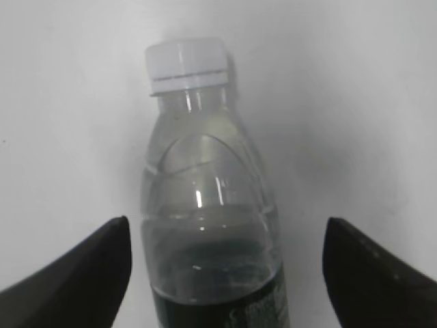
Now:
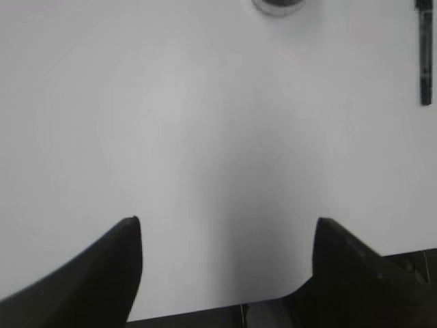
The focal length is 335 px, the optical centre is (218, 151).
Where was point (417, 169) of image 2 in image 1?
out of view
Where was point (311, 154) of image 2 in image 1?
out of view
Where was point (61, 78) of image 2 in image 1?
out of view
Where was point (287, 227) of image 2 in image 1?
out of view
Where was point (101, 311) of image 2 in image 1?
on the gripper
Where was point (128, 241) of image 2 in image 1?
on the gripper
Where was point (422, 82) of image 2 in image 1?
out of view
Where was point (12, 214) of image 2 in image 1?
out of view
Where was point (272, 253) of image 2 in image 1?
out of view
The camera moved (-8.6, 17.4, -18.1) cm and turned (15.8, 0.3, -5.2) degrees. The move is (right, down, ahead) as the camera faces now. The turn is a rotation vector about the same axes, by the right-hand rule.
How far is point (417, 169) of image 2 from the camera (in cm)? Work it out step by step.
Match in image 1: out of view, so can't triangulate
Depth by eye ≈ 34.0 cm
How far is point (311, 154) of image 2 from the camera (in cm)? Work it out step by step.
Match in image 1: out of view, so can't triangulate
Depth by eye ≈ 34.0 cm
